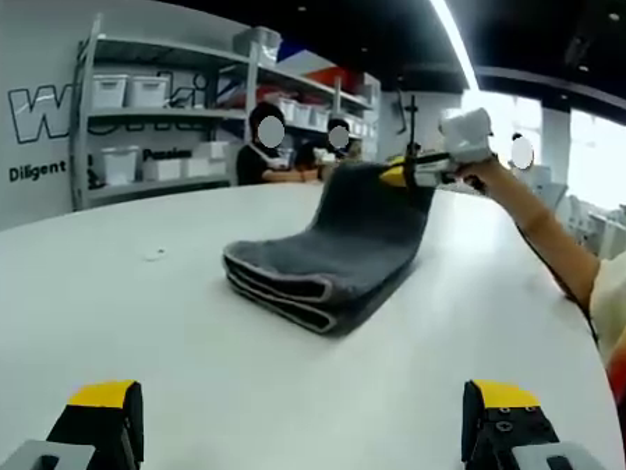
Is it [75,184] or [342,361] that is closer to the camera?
[342,361]

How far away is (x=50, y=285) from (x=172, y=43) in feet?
7.43

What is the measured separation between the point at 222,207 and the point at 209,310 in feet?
1.84

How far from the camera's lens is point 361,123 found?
4496 millimetres

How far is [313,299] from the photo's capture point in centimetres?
25.2

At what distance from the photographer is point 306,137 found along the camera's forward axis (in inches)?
162.17

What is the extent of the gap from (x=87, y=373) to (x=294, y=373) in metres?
0.16

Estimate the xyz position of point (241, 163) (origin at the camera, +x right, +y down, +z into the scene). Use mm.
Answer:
(-416, -425, 1686)

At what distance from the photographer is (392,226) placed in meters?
0.45

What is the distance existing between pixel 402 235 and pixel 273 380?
320 millimetres

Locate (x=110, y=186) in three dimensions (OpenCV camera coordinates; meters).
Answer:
(-1.473, -0.388, 1.789)

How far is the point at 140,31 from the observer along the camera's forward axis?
1933mm

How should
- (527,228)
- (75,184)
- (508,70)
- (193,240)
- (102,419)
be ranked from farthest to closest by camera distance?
(508,70)
(75,184)
(193,240)
(527,228)
(102,419)

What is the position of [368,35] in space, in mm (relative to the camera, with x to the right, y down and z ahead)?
(872, -3048, 3717)

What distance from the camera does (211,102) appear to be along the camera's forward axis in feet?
9.30

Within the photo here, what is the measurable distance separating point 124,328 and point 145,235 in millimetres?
335

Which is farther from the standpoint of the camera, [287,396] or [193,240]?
[193,240]

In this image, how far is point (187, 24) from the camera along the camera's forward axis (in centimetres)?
230.5

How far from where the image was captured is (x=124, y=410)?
0.07 m

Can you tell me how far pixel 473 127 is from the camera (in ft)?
1.11

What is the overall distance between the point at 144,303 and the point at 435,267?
1.325 ft

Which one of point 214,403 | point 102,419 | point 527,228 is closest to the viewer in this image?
point 102,419

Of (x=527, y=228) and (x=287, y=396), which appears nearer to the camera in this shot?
(x=287, y=396)
